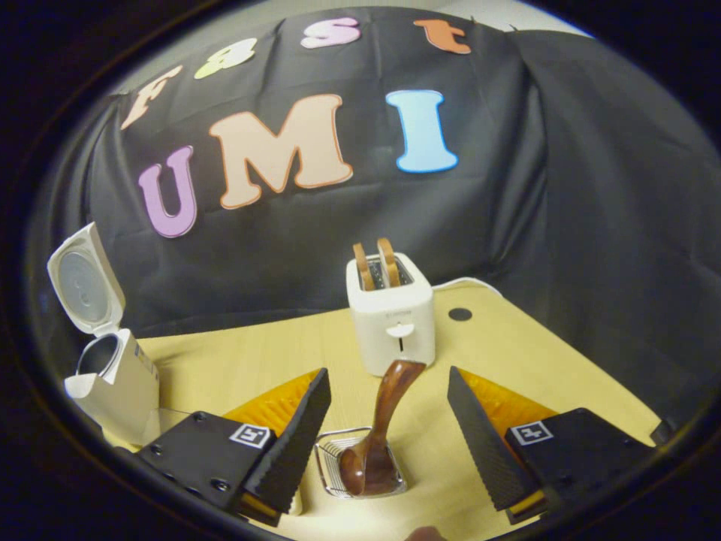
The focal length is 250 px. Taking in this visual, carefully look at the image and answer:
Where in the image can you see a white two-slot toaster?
(391, 319)

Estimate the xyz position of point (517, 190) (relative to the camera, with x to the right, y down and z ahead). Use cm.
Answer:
(46.8, -28.4, 58.3)

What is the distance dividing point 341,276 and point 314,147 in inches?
16.62

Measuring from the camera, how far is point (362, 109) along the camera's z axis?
539 millimetres

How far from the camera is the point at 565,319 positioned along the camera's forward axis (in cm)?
61.0

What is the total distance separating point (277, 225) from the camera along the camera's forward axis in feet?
2.09

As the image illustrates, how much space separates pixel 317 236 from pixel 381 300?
0.39m

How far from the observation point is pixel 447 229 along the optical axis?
63.0cm

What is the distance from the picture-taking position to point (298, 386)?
116 millimetres

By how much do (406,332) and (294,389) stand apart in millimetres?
227

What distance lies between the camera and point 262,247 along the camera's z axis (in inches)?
25.64

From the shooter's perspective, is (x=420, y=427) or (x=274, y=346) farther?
(x=274, y=346)

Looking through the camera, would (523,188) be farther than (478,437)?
Yes

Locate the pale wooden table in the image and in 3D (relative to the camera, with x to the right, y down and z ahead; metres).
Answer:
(556,361), at (0.350, 0.188, 0.300)

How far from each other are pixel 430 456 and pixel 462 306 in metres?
0.40

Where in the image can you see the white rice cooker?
[112,379]

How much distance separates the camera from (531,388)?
27.0cm

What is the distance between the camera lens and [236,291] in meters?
0.68

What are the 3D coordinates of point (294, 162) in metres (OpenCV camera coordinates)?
(-0.187, -0.330, 0.581)

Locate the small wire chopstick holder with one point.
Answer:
[331, 469]

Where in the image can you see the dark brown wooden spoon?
(382,421)
